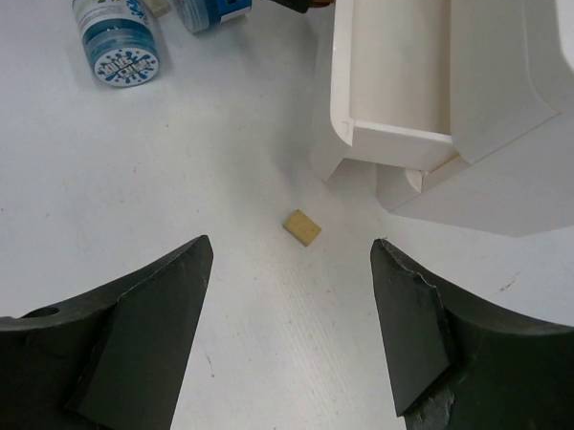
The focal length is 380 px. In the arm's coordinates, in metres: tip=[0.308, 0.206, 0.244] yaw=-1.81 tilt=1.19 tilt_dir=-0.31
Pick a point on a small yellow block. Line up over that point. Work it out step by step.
Small yellow block: at (298, 225)
Where the gripper would land: (254, 289)
Offset right in the picture ≈ 0.039 m
Offset up in the picture ≈ 0.062 m
Picture right, in the arm's axes = (cos(yaw), sin(yaw)) = (cos(-1.81), sin(-1.81)) = (-0.237, -0.972)
Picture up, in the arm's axes = (-sin(yaw), cos(yaw)) = (0.972, -0.237)
Move = offset right × picture right + offset up × picture up = 0.039 × (-0.237, -0.972) + 0.062 × (0.972, -0.237) = (0.051, -0.053) m
Target = tip + move = (0.308, 0.206) + (0.051, -0.053) = (0.359, 0.153) m
Length of the move = √(0.051² + (-0.053)²) = 0.074 m
Already lined up (within 0.02 m)? 0.074 ≥ 0.02, so no
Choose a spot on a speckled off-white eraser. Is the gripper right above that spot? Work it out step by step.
Speckled off-white eraser: at (156, 2)
Where the gripper would land: (254, 289)
Offset right in the picture ≈ -0.124 m
Offset up in the picture ≈ 0.302 m
Picture right, in the arm's axes = (cos(yaw), sin(yaw)) = (cos(-1.81), sin(-1.81)) = (-0.237, -0.972)
Picture up, in the arm's axes = (-sin(yaw), cos(yaw)) = (0.972, -0.237)
Move = offset right × picture right + offset up × picture up = -0.124 × (-0.237, -0.972) + 0.302 × (0.972, -0.237) = (0.323, 0.049) m
Target = tip + move = (0.308, 0.206) + (0.323, 0.049) = (0.631, 0.255) m
Length of the move = √(0.323² + 0.049²) = 0.327 m
Lined up (within 0.02 m)? 0.327 ≥ 0.02, so no
